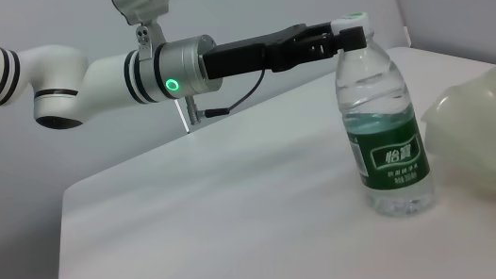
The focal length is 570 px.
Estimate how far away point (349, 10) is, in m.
0.944
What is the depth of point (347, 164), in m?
0.635
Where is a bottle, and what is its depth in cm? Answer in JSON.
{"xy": [373, 97], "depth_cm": 48.0}
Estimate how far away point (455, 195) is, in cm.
50.9
